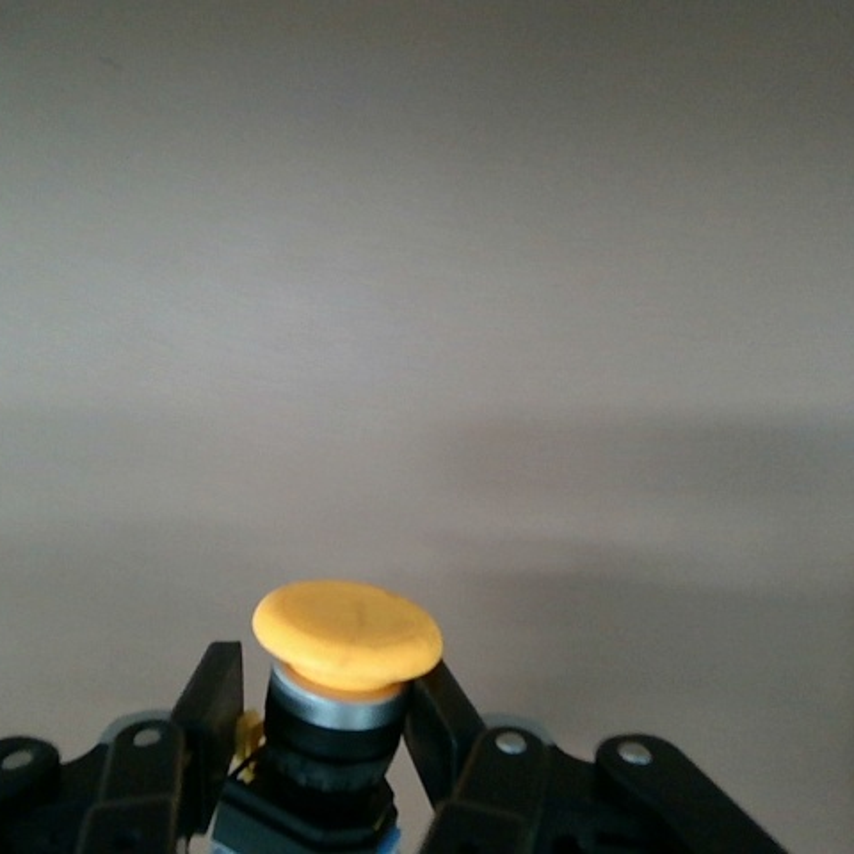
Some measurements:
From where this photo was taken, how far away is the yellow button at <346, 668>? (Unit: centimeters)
~12.5 cm

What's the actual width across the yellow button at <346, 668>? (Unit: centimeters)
~3.6 cm

